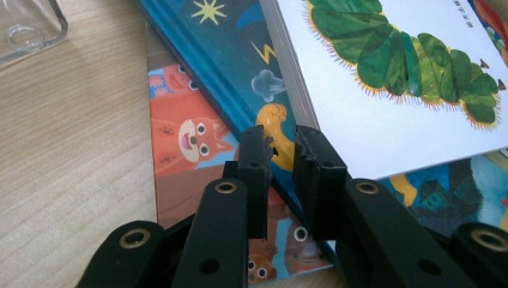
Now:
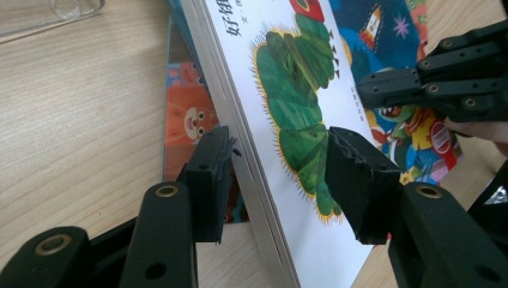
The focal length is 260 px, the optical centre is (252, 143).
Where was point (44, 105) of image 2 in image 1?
[0, 156]
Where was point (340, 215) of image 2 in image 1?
hidden
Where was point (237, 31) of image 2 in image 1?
out of view
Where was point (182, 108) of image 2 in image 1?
[174, 123]
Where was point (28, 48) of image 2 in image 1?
out of view
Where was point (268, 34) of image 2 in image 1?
out of view
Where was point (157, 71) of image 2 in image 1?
[142, 91]
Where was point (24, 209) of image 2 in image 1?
out of view
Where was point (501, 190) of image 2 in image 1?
out of view
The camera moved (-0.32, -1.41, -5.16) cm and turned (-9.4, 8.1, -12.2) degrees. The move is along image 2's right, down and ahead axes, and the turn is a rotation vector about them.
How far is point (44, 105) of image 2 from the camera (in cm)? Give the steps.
In image 1: (0, 156)
Lens distortion: small
Without the rotation = (0, 156) rotated by (9.4, -8.1, 12.2) degrees = (-82, 43)
Disparity in x = -82 - 44 = -126 px
Pixels from centre = -82 - 252 = -334 px
Depth = (focal length * move right - pixels from centre * move ahead) / disparity = (260 * (-0.32) - (-334) * (-5.16)) / (-126) = (-83.2 - 1723.44) / (-126) = -1806.64 / (-126) = 14.3 cm
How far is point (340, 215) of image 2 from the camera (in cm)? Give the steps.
In image 1: hidden, so can't triangulate
Estimated depth ~ 15.3 cm
